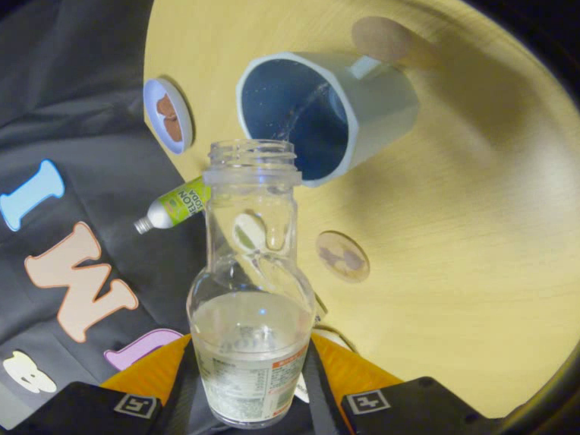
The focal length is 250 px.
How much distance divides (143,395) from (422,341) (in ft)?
1.104

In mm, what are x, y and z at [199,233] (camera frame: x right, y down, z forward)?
(-289, 56, 758)

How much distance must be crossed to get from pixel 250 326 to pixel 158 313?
0.743 metres

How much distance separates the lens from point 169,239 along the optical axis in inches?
28.02

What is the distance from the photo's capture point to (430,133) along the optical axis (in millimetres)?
162

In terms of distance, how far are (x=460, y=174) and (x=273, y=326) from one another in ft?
0.595

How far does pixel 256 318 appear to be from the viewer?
92 mm

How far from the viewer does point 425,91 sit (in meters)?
0.143

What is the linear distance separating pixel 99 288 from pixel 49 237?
27.5cm

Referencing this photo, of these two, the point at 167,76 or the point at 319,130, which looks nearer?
the point at 319,130

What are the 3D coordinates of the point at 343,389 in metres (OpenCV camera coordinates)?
(0.026, 0.080, 0.078)

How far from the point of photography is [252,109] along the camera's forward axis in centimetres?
14.4

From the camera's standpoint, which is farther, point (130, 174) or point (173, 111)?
point (130, 174)

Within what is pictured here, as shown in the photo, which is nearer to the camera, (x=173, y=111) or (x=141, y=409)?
(x=141, y=409)

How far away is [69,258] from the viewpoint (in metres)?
0.549

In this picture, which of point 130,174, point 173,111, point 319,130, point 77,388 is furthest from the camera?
point 130,174

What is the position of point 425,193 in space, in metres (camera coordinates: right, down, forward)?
(0.117, -0.026, 0.192)

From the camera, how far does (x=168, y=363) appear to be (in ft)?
0.296

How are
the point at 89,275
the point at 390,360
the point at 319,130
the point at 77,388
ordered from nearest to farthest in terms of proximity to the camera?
the point at 77,388 → the point at 319,130 → the point at 390,360 → the point at 89,275

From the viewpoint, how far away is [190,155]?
1.659ft

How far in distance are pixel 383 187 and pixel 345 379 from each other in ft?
0.617

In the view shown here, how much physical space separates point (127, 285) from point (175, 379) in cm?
72.4

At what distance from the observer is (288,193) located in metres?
0.100
